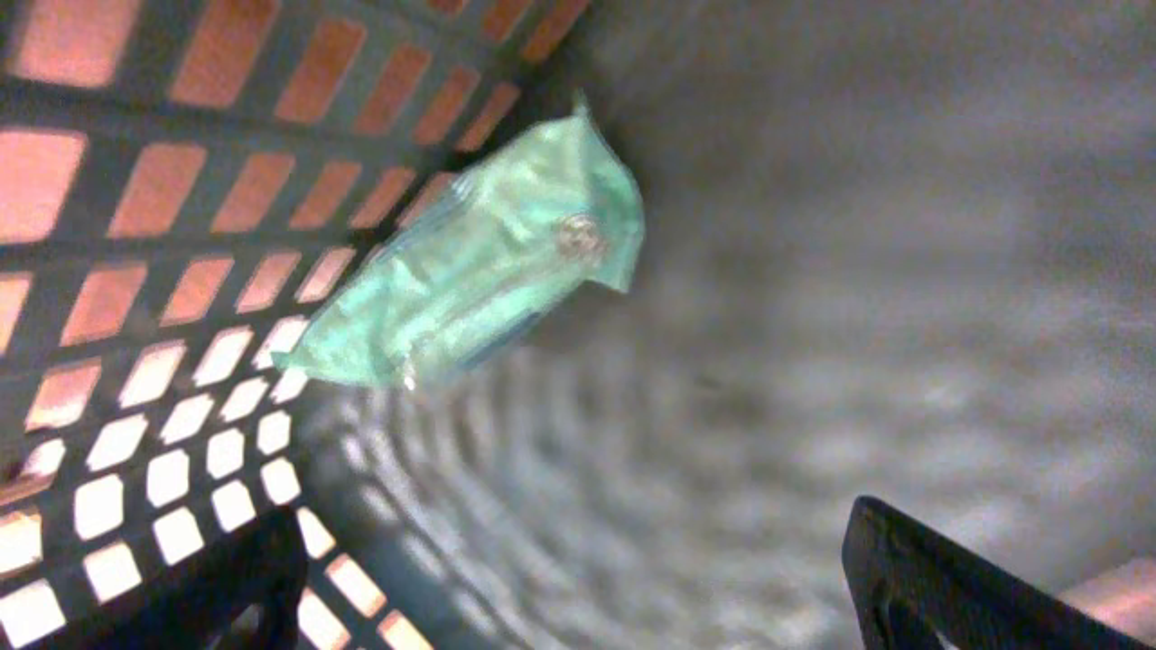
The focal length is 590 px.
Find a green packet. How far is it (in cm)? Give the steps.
Pixel: (528, 232)
Edge pixels: (316, 376), (632, 176)
Size in the image = sqrt((632 - 316)^2 + (376 - 176)^2) = 374 px
True size ≈ 11.8 cm
Distance from the camera = focal length * true size / size in the image = 590 * 11.8 / 374 = 18.6 cm
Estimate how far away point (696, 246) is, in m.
0.20
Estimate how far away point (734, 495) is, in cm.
22.0
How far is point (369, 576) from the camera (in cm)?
27.4
